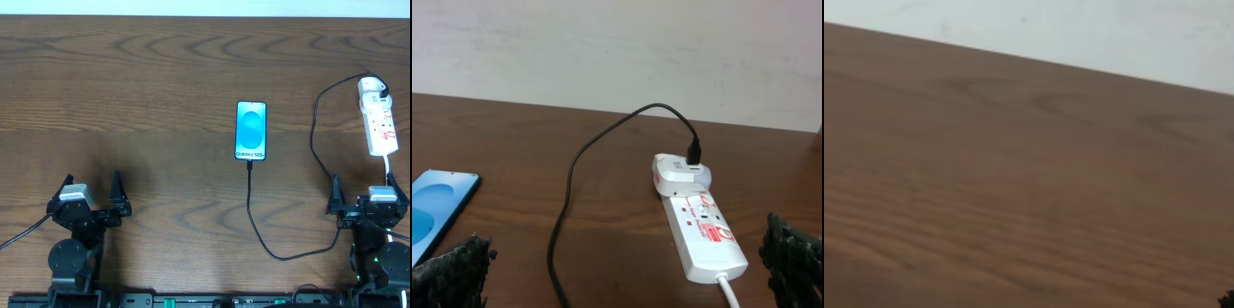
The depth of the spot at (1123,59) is 611 millimeters.
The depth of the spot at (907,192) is 368 millimeters.
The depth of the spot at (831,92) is 456 millimeters.
